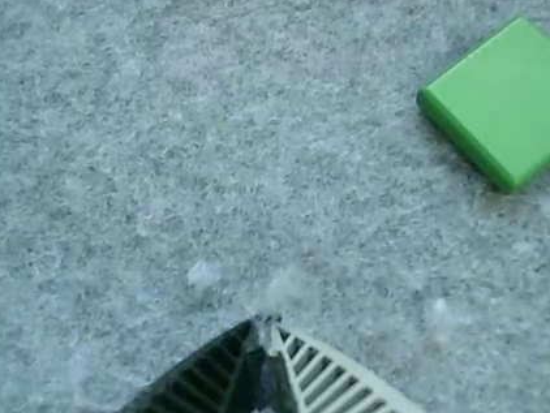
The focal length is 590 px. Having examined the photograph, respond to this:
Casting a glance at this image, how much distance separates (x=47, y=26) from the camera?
18.4 centimetres

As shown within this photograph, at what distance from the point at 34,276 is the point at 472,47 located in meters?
0.134

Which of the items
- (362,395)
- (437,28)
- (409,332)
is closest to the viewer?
(362,395)

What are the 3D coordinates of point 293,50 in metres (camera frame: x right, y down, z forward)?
(0.005, -0.044, 0.170)

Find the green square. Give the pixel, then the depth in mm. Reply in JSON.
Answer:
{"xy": [516, 100], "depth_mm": 146}

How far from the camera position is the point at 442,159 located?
0.154 meters

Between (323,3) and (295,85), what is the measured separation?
0.027 meters

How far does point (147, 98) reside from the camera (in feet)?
0.564

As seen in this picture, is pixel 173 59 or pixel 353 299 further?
pixel 173 59

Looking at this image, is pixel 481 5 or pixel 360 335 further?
pixel 481 5

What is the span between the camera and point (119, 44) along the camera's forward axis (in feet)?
0.586

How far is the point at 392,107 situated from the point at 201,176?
0.055 m

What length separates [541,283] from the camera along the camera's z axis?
5.56 inches

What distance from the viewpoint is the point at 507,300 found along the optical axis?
14.1 centimetres

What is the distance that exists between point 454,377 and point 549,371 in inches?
0.87

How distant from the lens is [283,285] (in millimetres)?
150

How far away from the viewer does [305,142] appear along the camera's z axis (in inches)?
6.34

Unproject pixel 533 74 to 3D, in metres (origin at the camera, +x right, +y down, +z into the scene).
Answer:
(0.065, -0.033, 0.148)
